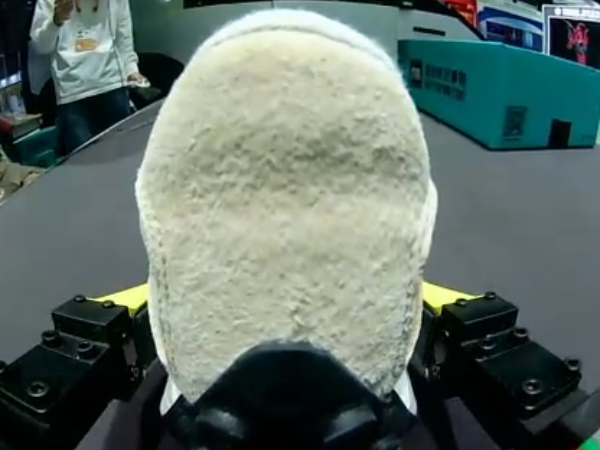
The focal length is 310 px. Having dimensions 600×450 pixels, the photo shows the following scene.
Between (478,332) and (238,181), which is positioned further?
(478,332)

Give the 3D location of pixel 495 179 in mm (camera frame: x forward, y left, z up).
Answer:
(266, -201, 38)

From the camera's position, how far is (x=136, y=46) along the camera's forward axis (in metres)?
1.976

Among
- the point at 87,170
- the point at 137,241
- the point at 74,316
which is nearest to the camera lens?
the point at 74,316

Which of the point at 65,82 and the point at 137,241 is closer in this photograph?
the point at 137,241

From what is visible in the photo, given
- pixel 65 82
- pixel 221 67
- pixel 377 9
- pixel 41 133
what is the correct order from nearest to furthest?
pixel 221 67
pixel 65 82
pixel 41 133
pixel 377 9

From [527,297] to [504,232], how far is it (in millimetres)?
69

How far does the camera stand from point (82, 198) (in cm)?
25.5

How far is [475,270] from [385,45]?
8.538ft

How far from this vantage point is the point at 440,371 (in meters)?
0.076

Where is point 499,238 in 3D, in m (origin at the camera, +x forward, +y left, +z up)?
(0.185, -0.142, -0.016)

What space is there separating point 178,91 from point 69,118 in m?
1.308

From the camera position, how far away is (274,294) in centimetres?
4.9

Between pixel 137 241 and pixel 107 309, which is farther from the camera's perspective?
pixel 137 241

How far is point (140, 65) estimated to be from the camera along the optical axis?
204.2cm

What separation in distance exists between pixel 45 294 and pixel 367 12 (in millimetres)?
2704

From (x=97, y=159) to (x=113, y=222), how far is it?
0.209 meters

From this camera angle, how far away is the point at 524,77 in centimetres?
28.0

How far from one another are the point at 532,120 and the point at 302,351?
44.1 centimetres

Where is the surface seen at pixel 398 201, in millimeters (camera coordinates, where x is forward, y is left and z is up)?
(51, -17, 4)

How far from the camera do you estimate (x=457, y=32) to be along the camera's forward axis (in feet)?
7.043

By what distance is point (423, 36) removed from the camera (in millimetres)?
2158

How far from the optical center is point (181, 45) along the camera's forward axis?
202.7cm
